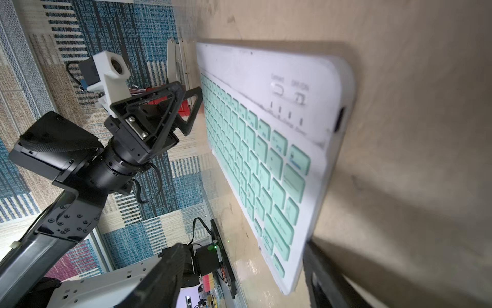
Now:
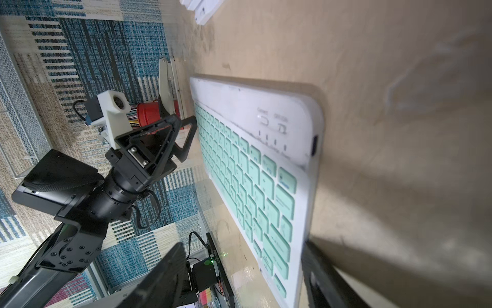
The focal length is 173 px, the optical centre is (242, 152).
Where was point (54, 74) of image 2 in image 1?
[67, 56]
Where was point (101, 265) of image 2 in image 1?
[109, 246]
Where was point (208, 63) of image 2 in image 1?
[214, 25]
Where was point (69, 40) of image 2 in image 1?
[80, 21]
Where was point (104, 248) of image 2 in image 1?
[112, 229]
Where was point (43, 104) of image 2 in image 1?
[56, 85]
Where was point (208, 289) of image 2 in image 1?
[211, 276]
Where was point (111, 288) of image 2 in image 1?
[118, 269]
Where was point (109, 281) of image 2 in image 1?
[116, 263]
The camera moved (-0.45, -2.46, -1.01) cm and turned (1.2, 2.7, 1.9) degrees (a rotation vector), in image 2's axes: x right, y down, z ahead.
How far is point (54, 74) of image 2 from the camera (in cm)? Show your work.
In image 1: (67, 56)
Lens distortion: small, but non-square pixels can throw off triangulation
Depth by eye ≈ 46.9 cm
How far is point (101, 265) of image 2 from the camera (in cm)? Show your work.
In image 1: (109, 246)
Lens distortion: small, but non-square pixels can throw off triangulation
Depth by eye ≈ 65.3 cm
